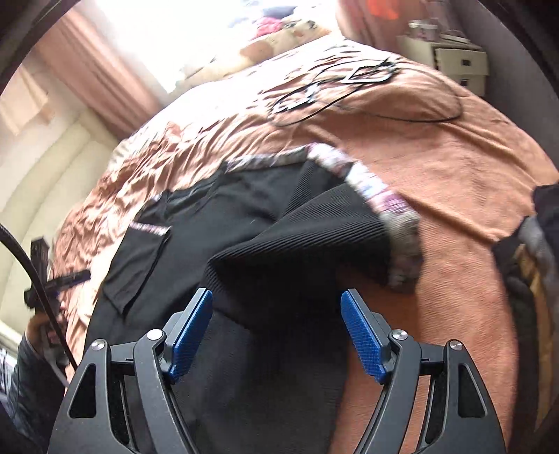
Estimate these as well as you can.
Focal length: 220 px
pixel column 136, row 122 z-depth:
46 in
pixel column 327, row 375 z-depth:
7 in
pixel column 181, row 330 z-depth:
3 in
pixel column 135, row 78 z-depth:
37 in
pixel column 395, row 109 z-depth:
11 in
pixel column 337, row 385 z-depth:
7 in
